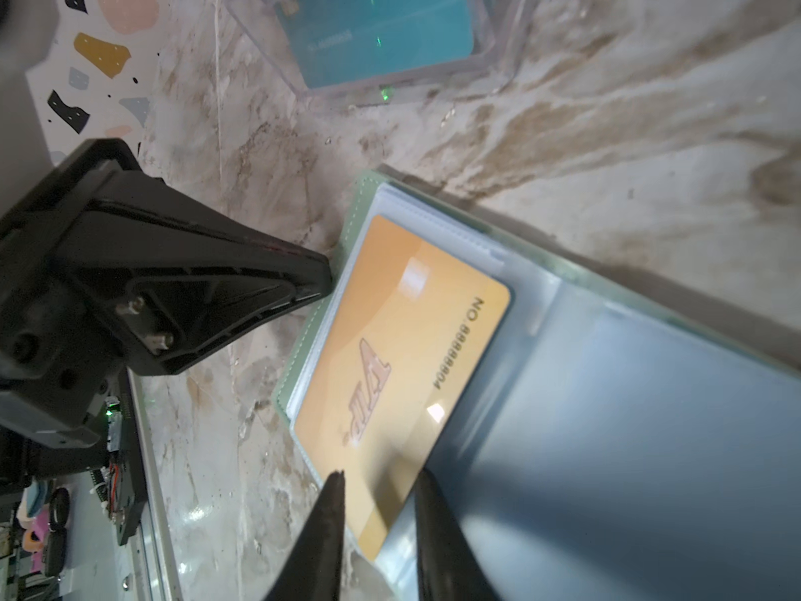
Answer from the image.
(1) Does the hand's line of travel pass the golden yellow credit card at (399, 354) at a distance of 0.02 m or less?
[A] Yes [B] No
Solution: B
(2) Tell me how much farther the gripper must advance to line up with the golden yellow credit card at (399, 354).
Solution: 0.02 m
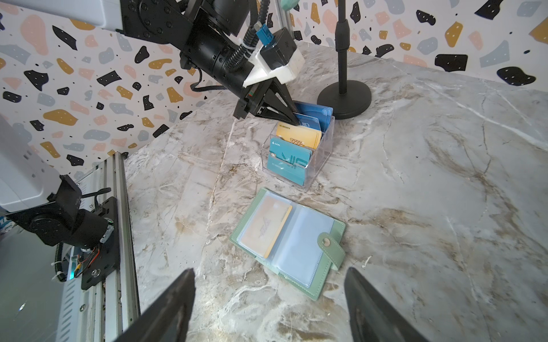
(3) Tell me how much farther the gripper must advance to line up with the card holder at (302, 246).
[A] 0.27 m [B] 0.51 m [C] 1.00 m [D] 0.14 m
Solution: D
